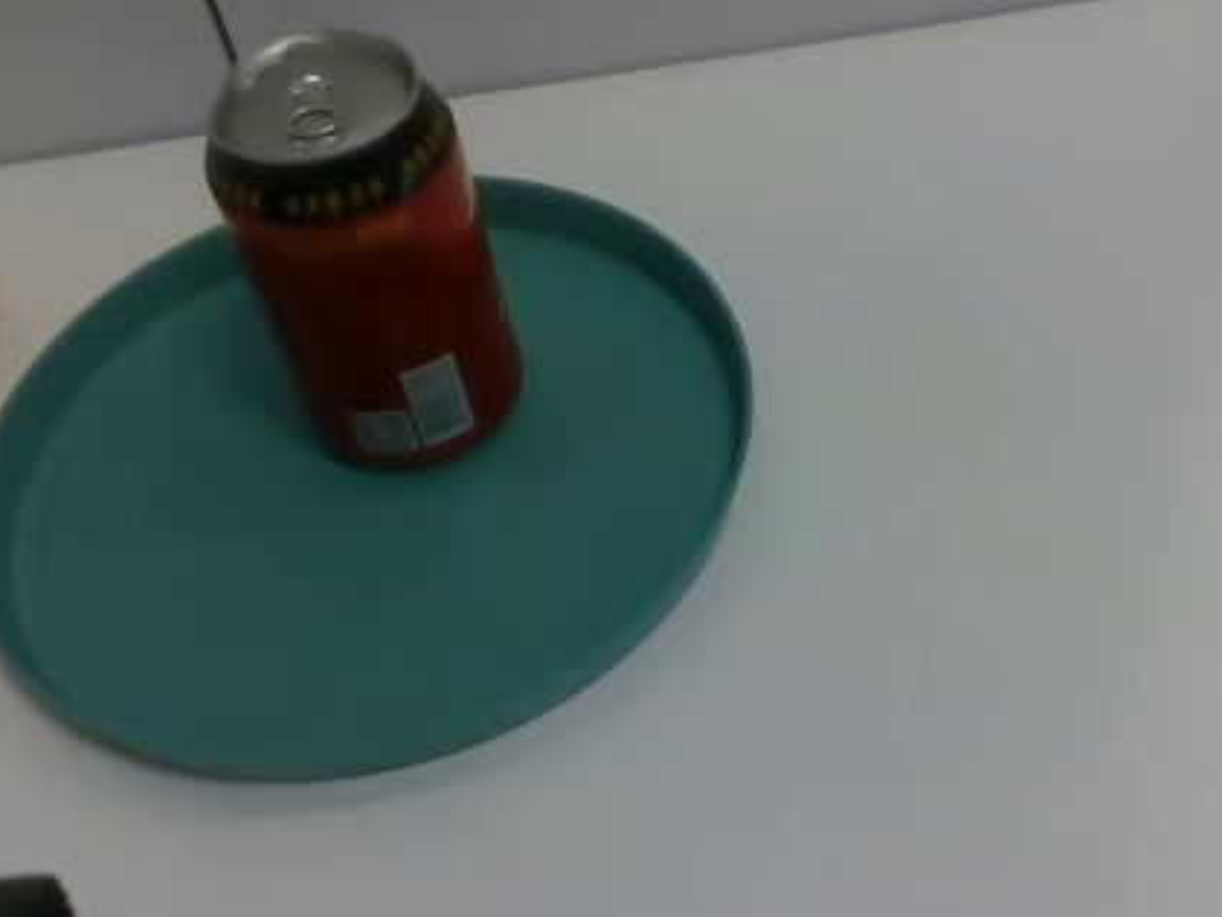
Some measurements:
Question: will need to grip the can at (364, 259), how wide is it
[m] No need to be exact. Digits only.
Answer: 0.06

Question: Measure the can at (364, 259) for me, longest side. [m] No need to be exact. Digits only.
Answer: 0.12

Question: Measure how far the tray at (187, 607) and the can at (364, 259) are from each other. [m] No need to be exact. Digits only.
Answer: 0.11

